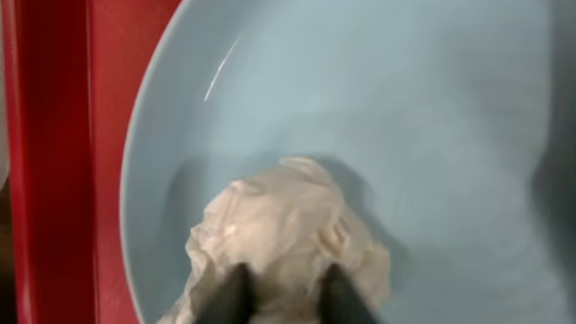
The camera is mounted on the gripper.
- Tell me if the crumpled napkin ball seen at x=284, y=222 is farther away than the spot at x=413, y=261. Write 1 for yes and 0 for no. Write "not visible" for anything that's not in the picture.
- 0
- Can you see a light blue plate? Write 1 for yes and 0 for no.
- 1
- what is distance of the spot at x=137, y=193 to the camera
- It's roughly 10.3 centimetres from the lens.
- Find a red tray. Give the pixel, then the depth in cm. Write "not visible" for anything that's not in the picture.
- x=49, y=141, 11.3 centimetres
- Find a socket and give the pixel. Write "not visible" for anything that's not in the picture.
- not visible
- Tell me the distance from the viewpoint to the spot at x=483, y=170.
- The spot at x=483, y=170 sits about 11.3 centimetres away.
